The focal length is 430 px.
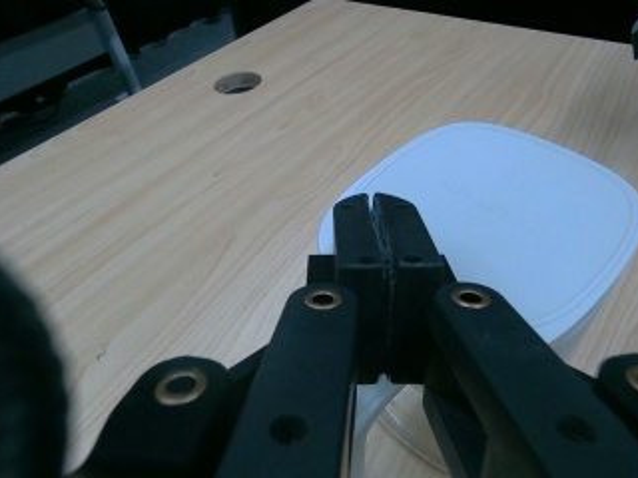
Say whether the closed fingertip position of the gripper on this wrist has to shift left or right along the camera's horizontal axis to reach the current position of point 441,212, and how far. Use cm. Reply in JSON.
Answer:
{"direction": "right", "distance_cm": 2.3}

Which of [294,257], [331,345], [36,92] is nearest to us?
[331,345]

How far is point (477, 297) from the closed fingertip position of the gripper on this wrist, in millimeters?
38

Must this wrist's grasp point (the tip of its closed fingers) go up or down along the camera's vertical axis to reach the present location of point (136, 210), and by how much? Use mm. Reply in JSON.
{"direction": "up", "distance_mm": 23}

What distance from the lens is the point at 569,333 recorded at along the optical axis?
9.8 centimetres

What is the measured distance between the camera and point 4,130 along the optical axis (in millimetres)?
1727

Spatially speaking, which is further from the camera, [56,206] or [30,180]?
[30,180]

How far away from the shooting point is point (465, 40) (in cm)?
47.4

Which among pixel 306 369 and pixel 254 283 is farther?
pixel 254 283

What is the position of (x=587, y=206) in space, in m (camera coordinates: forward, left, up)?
(0.123, -0.079, 0.010)

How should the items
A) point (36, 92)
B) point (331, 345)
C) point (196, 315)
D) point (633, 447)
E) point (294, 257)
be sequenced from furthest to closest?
1. point (36, 92)
2. point (294, 257)
3. point (196, 315)
4. point (331, 345)
5. point (633, 447)

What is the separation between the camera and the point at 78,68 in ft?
6.011

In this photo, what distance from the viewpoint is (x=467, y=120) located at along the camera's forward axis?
1.189 ft

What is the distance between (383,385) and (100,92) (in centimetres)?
208.7

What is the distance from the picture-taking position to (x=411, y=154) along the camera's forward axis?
0.521 feet

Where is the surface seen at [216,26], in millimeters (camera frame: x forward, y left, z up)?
(2248, 524, 1093)

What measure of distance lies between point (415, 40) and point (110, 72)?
6.012 ft

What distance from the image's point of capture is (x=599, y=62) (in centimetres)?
41.1

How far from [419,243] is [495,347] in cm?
3.2

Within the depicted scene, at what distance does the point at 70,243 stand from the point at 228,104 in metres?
0.197

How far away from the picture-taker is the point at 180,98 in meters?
0.443

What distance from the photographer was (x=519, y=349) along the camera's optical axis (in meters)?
0.062

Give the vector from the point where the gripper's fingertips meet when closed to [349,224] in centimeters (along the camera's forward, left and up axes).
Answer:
(-0.9, 0.8, 0.6)

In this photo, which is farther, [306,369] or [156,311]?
[156,311]

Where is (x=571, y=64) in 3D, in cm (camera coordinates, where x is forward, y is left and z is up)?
(41.4, -25.1, 17.3)

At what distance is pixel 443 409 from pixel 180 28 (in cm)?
239.8

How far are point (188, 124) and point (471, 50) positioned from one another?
30.5cm
